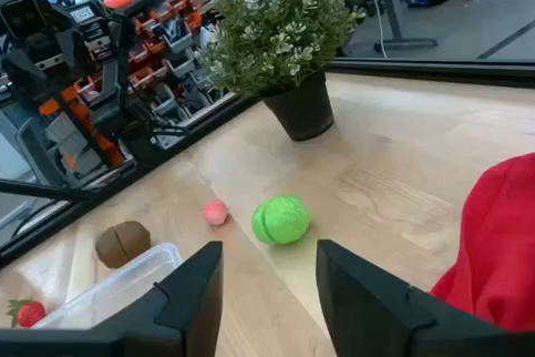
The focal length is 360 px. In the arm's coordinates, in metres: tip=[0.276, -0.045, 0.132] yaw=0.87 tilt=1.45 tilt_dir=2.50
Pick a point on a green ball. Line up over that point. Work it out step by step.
Green ball: at (280, 217)
Where the gripper would land: below the image
Error right in the image ≈ -0.021 m
Error up in the image ≈ 0.178 m
Image right, in the arm's axes = (cos(yaw), sin(yaw)) = (cos(0.87), sin(0.87)) = (0.645, 0.764)
Image up, in the arm's axes = (-sin(yaw), cos(yaw)) = (-0.764, 0.645)
Move = error right × image right + error up × image up = -0.021 × (0.645, 0.764) + 0.178 × (-0.764, 0.645) = (-0.150, 0.099) m
Goal = tip + move = (0.276, -0.045) + (-0.150, 0.099) = (0.126, 0.054) m
Distance to move = √((-0.150)² + 0.099²) = 0.180 m
Lined up before moving (within 0.02 m)? 0.180 ≥ 0.02, so no
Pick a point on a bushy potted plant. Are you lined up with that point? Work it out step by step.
Bushy potted plant: at (278, 37)
Where the gripper would land: below the image
Error right in the image ≈ 0.048 m
Error up in the image ≈ 0.322 m
Image right, in the arm's axes = (cos(yaw), sin(yaw)) = (cos(0.87), sin(0.87)) = (0.645, 0.764)
Image up, in the arm's axes = (-sin(yaw), cos(yaw)) = (-0.764, 0.645)
Move = error right × image right + error up × image up = 0.048 × (0.645, 0.764) + 0.322 × (-0.764, 0.645) = (-0.215, 0.244) m
Goal = tip + move = (0.276, -0.045) + (-0.215, 0.244) = (0.061, 0.199) m
Distance to move = √((-0.215)² + 0.244²) = 0.325 m
Lined up (within 0.02 m)? 0.325 ≥ 0.02, so no
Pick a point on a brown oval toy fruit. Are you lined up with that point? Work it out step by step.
Brown oval toy fruit: at (123, 242)
Where the gripper would land: below the image
Error right in the image ≈ -0.213 m
Error up in the image ≈ 0.260 m
Image right, in the arm's axes = (cos(yaw), sin(yaw)) = (cos(0.87), sin(0.87)) = (0.645, 0.764)
Image up, in the arm's axes = (-sin(yaw), cos(yaw)) = (-0.764, 0.645)
Move = error right × image right + error up × image up = -0.213 × (0.645, 0.764) + 0.260 × (-0.764, 0.645) = (-0.336, 0.005) m
Goal = tip + move = (0.276, -0.045) + (-0.336, 0.005) = (-0.060, -0.040) m
Distance to move = √((-0.336)² + 0.005²) = 0.336 m
Lined up (within 0.02 m)? 0.336 ≥ 0.02, so no
